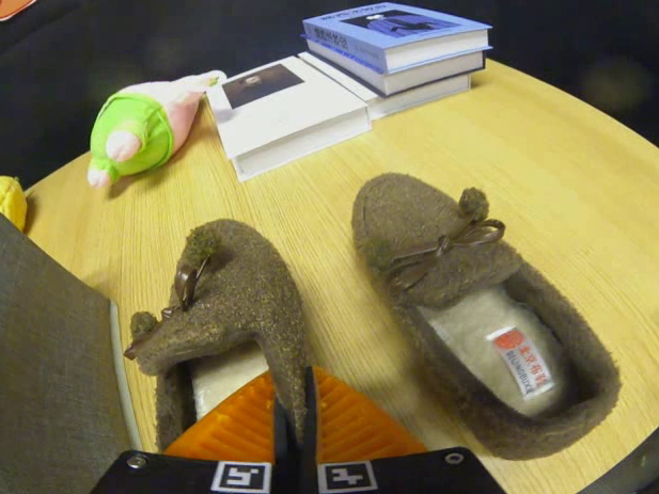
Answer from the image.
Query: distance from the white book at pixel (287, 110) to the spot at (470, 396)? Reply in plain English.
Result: Measured point to point, the white book at pixel (287, 110) and the spot at (470, 396) are 37.0 cm apart.
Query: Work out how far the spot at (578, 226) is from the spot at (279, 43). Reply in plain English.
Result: A straight line from the spot at (578, 226) to the spot at (279, 43) would be 67.2 cm long.
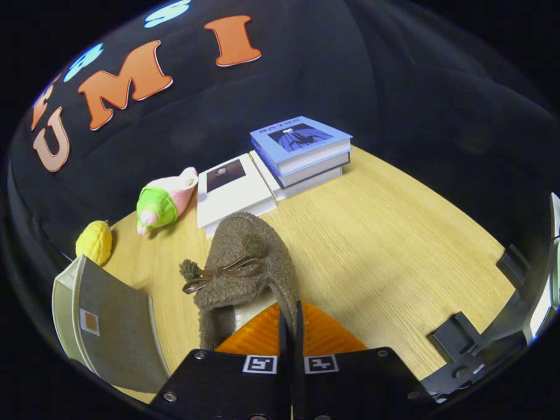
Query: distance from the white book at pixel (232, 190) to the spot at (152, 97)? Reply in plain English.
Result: Measured point to point, the white book at pixel (232, 190) and the spot at (152, 97) are 51.3 cm apart.
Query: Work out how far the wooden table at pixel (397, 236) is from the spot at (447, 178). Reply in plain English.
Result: A straight line from the wooden table at pixel (397, 236) to the spot at (447, 178) would be 64.6 cm long.
